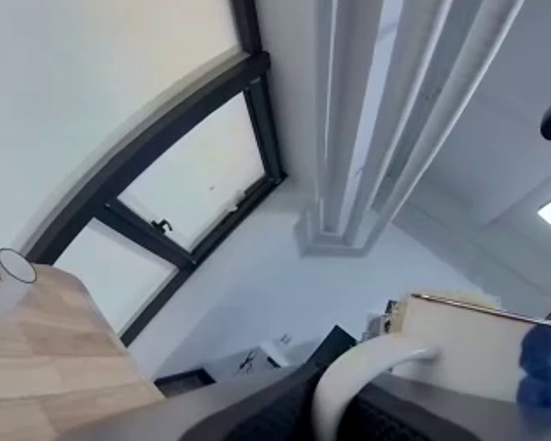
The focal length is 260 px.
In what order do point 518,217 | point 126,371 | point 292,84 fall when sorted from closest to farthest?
point 126,371 < point 292,84 < point 518,217

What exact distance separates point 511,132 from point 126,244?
290.3 centimetres

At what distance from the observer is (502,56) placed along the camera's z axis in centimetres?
137.9

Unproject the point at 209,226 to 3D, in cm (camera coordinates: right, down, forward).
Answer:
(-41.3, 3.6, 165.1)

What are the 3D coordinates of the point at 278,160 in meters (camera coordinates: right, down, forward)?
(0.018, -0.384, 1.676)

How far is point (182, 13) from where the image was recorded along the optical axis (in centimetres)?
76.4

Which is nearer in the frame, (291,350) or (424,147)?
(424,147)

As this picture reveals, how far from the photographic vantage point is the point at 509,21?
0.491 metres

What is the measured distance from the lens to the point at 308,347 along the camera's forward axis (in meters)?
2.213

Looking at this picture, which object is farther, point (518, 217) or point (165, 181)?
point (518, 217)

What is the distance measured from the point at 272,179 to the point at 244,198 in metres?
0.229

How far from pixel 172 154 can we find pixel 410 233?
8.110ft

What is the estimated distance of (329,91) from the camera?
1122 millimetres

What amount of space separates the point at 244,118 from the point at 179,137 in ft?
1.295

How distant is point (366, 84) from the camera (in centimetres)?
107.5

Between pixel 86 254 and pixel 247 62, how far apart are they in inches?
40.29

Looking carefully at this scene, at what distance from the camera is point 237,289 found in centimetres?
165.4

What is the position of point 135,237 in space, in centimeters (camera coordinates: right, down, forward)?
(-63.2, 6.9, 115.6)

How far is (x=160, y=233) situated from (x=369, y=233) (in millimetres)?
1707

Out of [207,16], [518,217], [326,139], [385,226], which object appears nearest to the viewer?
[207,16]

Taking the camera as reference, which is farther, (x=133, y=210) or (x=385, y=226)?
(x=385, y=226)

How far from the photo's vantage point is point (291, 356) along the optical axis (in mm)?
2186

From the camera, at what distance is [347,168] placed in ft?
5.383
